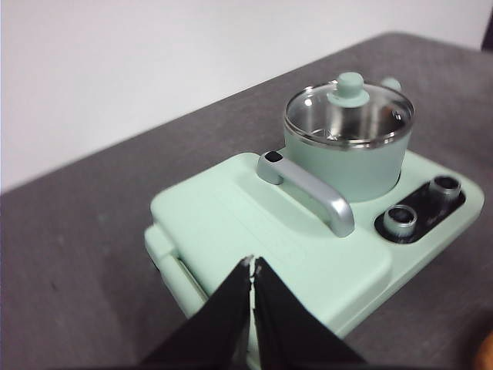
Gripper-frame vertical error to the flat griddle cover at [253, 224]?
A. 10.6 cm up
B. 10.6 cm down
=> B
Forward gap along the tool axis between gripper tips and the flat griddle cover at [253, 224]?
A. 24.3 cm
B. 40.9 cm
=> A
